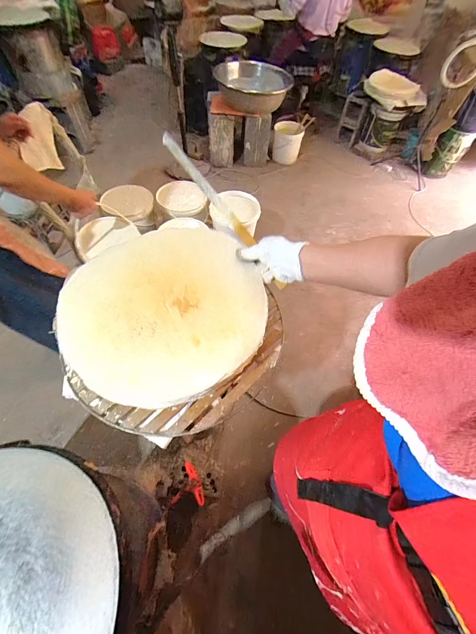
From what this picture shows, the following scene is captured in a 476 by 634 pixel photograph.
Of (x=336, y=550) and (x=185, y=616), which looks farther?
(x=185, y=616)

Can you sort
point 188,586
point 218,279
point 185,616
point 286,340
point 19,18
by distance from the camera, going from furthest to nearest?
point 19,18 → point 286,340 → point 188,586 → point 185,616 → point 218,279

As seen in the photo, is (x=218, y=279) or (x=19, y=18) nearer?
(x=218, y=279)

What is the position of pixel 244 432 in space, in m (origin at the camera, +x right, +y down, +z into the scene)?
(0.029, 0.541, 1.307)

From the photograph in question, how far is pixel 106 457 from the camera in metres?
1.118

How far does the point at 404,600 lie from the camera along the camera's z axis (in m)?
0.273

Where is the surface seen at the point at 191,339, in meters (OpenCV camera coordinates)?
(-0.082, 0.041, 0.498)

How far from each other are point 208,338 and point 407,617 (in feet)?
1.330

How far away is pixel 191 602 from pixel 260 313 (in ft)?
3.777

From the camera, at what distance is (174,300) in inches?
21.19

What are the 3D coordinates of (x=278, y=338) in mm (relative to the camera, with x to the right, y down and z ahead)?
(90, 49, 626)

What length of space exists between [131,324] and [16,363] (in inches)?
53.38

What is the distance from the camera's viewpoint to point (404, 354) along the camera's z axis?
0.177 meters

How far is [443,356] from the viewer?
156mm

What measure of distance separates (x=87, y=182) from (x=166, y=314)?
1348 mm

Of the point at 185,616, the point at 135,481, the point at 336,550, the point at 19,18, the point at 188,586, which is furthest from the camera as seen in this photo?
the point at 19,18

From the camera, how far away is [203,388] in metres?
0.454

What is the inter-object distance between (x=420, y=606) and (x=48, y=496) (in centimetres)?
46.9

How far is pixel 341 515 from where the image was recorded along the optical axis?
1.210 feet

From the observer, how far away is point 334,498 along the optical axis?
0.388 meters

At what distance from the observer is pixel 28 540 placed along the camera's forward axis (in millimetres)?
378

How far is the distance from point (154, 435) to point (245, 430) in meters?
0.885

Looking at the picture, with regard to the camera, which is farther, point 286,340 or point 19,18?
point 19,18
